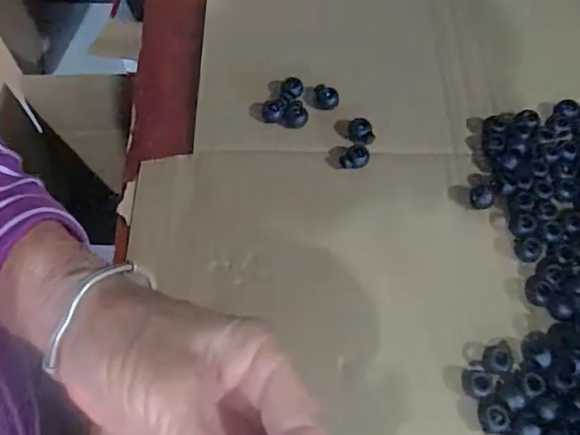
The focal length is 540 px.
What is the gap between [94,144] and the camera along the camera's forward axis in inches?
29.23

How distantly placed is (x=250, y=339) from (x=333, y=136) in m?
0.20

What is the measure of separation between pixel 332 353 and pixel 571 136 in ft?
0.72

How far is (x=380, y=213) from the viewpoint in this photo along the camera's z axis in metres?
0.35

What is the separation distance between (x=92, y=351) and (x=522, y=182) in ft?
0.92

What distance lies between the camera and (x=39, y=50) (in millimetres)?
1058

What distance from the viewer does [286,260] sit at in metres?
0.33

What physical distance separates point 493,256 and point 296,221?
0.407 feet

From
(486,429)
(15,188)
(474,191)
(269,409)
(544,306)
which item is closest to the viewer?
(269,409)

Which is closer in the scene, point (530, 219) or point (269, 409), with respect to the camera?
point (269, 409)

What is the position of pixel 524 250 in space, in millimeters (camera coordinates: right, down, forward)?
(144, 20, 337)

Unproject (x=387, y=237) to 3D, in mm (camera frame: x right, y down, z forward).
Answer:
(62, 13, 345)

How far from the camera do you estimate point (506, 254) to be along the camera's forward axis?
33.9cm

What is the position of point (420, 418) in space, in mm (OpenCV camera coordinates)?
(71, 109, 298)

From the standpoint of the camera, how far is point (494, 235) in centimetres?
34.5

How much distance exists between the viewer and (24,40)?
1.04m

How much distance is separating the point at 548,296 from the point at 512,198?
0.216ft

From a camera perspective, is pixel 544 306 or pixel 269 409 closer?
pixel 269 409

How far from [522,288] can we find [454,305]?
43 millimetres

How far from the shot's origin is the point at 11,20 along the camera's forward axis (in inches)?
39.57

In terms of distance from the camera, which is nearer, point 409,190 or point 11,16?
point 409,190

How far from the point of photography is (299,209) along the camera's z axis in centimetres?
35.5

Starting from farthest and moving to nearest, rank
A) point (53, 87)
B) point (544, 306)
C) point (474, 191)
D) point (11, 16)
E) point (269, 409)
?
point (11, 16) > point (53, 87) > point (474, 191) > point (544, 306) > point (269, 409)
